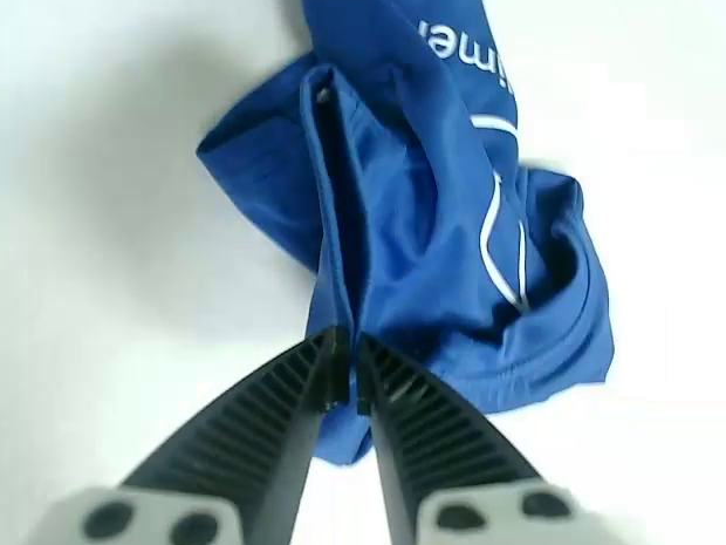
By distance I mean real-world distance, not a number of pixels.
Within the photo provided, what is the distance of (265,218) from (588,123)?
18.0 centimetres

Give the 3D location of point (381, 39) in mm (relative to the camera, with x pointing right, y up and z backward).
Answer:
(7, 87, -198)

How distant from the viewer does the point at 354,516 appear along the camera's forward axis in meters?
0.257

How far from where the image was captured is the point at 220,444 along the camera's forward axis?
0.093 meters

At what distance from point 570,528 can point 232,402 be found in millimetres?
63

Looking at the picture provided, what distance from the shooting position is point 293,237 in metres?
0.223

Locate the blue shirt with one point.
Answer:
(435, 245)

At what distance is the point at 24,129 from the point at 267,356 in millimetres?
133

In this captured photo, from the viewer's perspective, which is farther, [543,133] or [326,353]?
[543,133]

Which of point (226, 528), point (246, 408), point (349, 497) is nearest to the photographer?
point (226, 528)

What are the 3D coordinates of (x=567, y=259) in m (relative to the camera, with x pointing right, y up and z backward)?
(0.093, 0.006, -0.238)

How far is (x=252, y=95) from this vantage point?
22.4 cm

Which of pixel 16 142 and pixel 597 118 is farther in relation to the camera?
pixel 597 118

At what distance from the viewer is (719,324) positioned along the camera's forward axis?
1.025 ft

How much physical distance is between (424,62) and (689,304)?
0.225 metres

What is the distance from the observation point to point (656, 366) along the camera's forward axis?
0.302 meters

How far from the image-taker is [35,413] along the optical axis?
0.715 ft

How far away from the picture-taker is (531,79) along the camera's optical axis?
0.874 feet
